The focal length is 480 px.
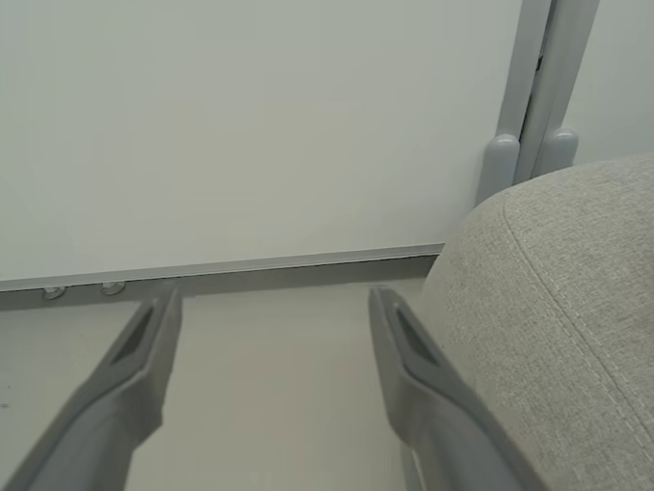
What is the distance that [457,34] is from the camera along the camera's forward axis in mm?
519

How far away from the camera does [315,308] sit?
2.302ft

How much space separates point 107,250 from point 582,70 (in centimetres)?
62.1

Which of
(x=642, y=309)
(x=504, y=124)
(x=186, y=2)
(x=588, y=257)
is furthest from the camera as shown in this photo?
(x=504, y=124)

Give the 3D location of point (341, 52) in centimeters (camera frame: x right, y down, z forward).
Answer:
(1.4, -20.3, 51.3)

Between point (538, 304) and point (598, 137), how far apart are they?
17.26 inches

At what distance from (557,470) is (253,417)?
40.3 cm

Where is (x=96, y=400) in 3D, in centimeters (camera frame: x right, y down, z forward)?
(-3.8, 2.6, 7.3)

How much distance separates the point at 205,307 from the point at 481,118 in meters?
0.451

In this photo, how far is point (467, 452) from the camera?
7.0 centimetres

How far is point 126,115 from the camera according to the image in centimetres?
51.9

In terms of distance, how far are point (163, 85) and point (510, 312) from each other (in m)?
0.420

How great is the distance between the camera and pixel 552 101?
579 millimetres

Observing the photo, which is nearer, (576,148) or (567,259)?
(567,259)

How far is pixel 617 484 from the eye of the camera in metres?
0.196

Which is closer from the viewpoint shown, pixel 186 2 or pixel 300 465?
pixel 186 2

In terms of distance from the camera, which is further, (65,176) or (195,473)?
(65,176)

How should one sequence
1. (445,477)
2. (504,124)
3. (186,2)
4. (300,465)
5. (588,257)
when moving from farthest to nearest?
1. (504,124)
2. (300,465)
3. (186,2)
4. (588,257)
5. (445,477)

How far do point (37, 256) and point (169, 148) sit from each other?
0.268 m

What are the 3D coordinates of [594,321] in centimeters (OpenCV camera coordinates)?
(12.5, 3.6, 24.0)

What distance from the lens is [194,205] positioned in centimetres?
60.5

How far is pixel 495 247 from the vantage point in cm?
31.0

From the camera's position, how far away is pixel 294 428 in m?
0.549
